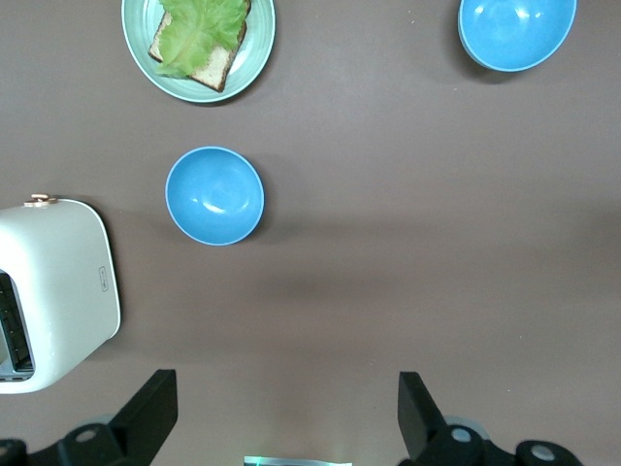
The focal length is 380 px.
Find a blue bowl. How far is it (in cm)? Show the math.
Position in the image: (214, 189)
Opposite edges: (214, 147), (214, 245)
Span in pixels = 245 − 147 = 98 px
Real span ≈ 13.5 cm
Distance from the camera = focal length × real span / span in pixels = 380 × 13.5 / 98 = 52.3 cm
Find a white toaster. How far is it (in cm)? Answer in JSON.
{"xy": [59, 295], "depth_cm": 46.0}
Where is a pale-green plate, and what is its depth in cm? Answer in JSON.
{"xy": [141, 15], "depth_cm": 49.7}
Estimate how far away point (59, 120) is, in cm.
54.3
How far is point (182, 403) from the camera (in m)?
0.651
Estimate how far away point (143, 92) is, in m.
0.531
